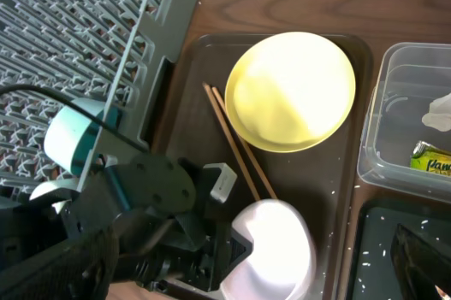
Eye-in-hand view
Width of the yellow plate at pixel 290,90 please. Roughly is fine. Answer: 19 centimeters.
